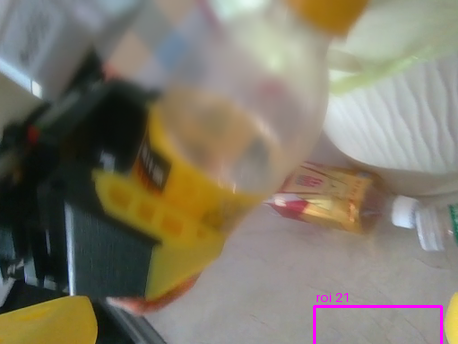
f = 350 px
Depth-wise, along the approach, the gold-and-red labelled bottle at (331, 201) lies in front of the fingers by 25.0 centimeters.
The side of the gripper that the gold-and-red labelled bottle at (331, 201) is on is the right.
